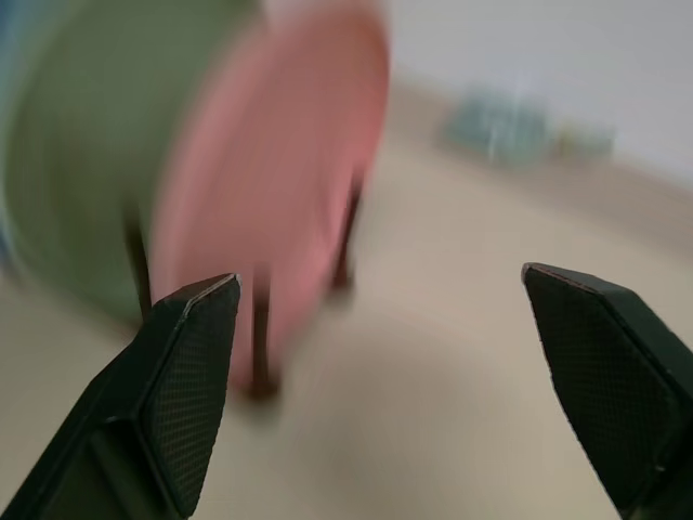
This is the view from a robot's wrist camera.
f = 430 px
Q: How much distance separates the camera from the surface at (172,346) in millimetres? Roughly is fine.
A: 66 mm
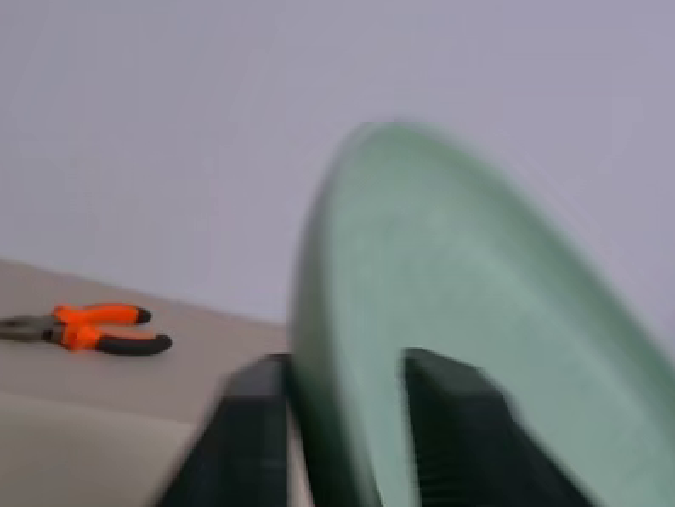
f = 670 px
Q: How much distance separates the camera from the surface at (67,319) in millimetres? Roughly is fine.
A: 477 mm
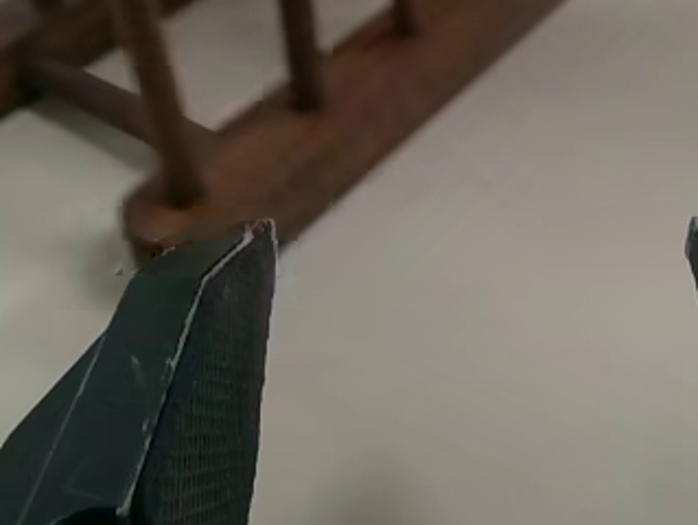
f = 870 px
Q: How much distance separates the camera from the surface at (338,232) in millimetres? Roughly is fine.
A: 197 mm
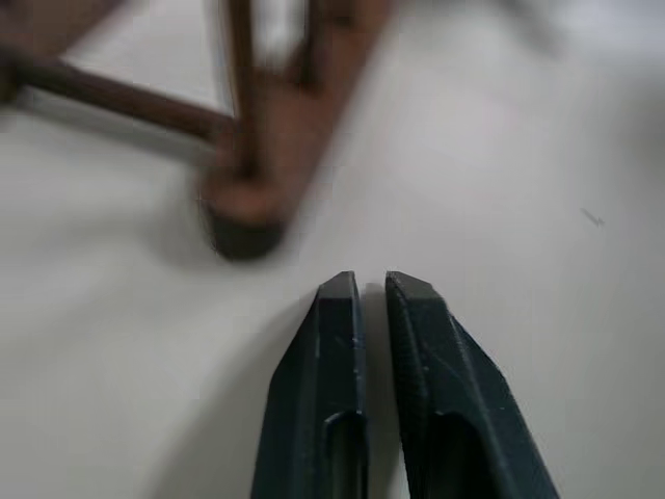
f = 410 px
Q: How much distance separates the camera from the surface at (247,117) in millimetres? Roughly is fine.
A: 79 mm
